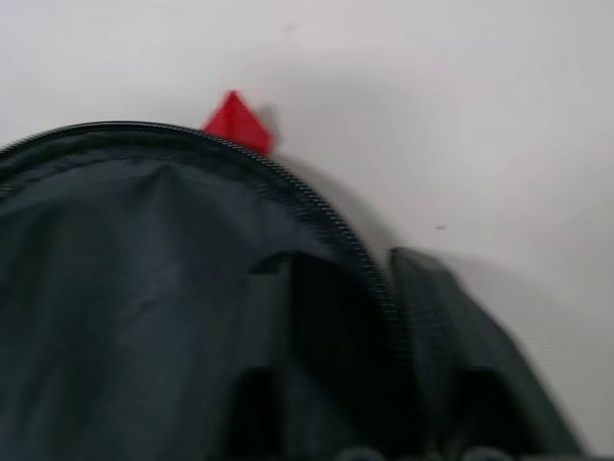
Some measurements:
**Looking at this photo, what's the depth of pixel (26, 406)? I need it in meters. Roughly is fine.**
It's about 0.11 m away.

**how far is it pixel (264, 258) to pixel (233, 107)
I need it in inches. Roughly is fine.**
Approximately 2 in.

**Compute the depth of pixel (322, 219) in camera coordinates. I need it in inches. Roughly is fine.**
4 in from the camera.

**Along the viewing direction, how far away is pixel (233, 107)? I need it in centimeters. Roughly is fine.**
Looks like 13 cm.

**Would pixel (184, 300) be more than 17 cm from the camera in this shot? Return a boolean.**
false

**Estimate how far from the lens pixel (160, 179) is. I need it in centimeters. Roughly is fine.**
12 cm from the camera.

